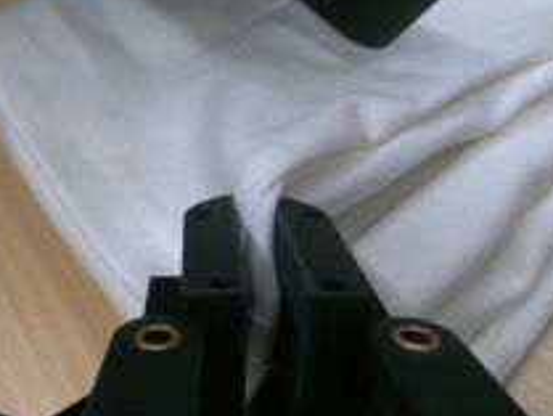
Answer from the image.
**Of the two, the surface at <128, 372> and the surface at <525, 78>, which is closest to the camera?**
the surface at <128, 372>

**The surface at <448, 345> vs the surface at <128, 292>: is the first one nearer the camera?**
yes

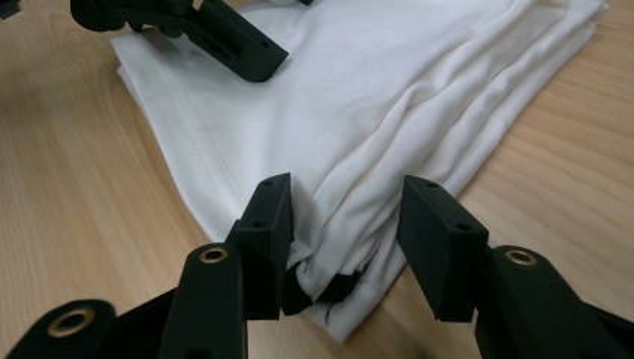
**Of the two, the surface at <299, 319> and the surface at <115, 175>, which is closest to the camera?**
the surface at <299, 319>

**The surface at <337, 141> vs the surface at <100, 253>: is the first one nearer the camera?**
yes

